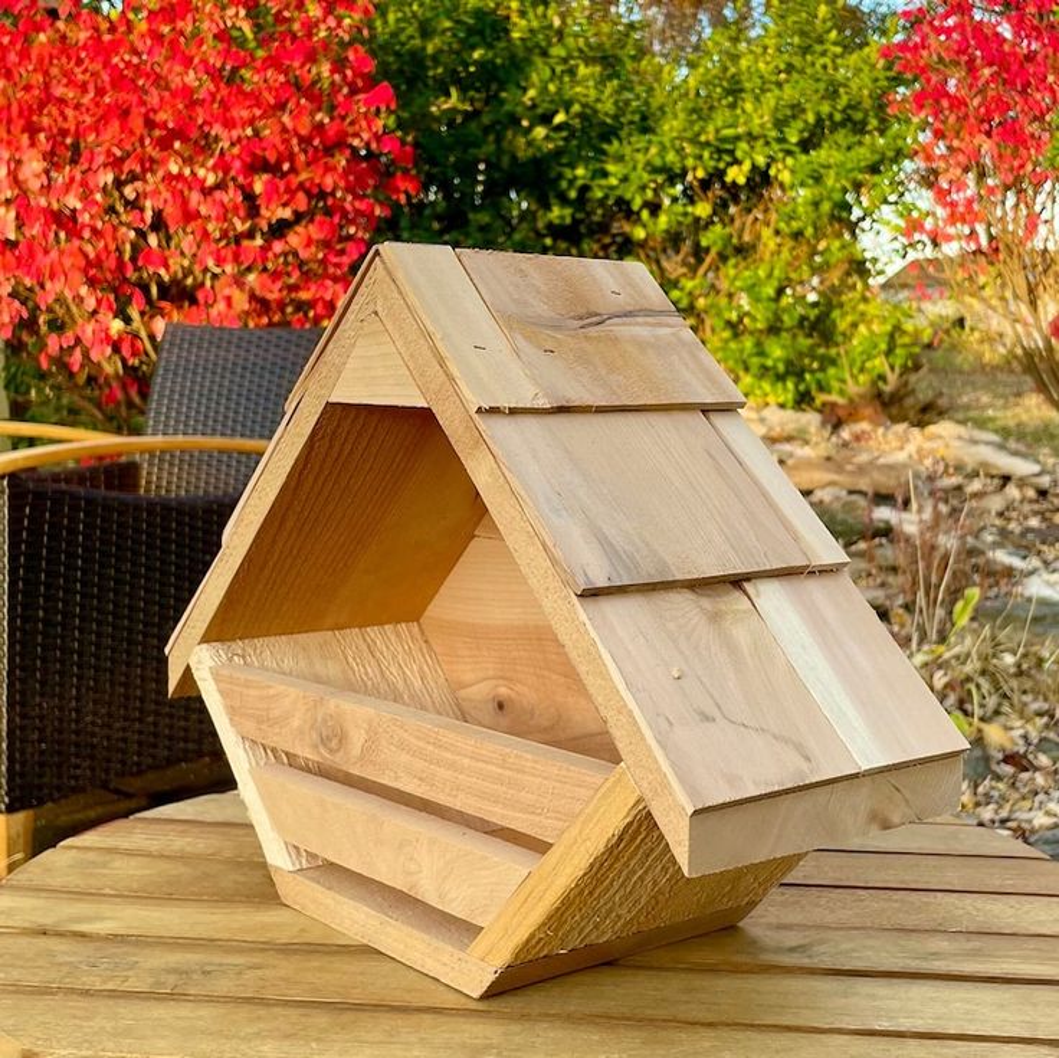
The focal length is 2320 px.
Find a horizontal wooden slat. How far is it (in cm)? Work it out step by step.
Pixel: (413, 752)
Opposite edges: (220, 691), (586, 801)
Apparent span = √((586 − 220)² + (801 − 691)²) = 382 px
Real span ≈ 16.7 cm
Distance from the camera = focal length × real span / apparent span = 2320 × 16.7 / 382 = 101.4 cm
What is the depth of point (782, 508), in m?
0.98
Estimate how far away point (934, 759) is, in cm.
91.4
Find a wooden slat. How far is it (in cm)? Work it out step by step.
Pixel: (265, 488)
Opposite edges: (170, 691), (373, 251)
Apparent span = √((373 − 170)² + (691 − 251)²) = 485 px
Real span ≈ 22.2 cm
Distance from the camera = focal length × real span / apparent span = 2320 × 22.2 / 485 = 106.2 cm
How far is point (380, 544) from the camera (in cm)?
114.1
